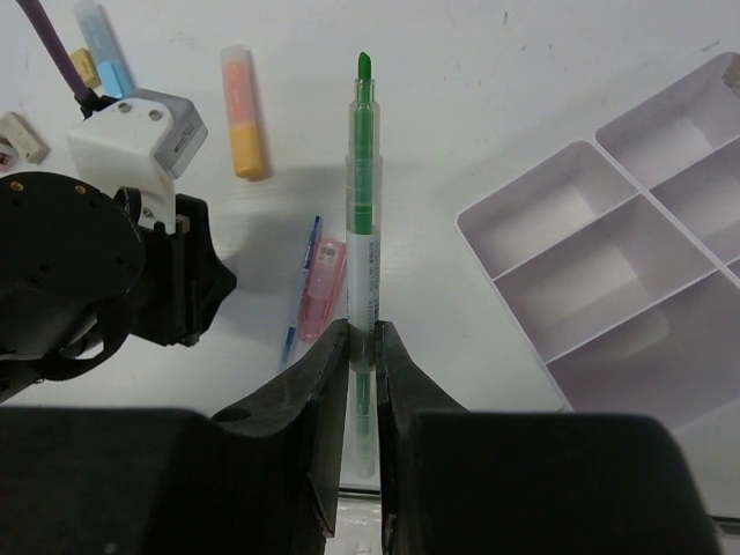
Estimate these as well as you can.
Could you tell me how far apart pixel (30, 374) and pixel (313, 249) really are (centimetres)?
21.1 cm

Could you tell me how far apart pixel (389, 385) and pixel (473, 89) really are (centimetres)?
32.2 cm

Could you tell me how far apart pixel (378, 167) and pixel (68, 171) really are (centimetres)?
42.8 cm

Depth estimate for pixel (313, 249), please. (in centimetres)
37.4 cm

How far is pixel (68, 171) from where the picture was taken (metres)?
0.427 m

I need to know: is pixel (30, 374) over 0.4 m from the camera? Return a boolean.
False

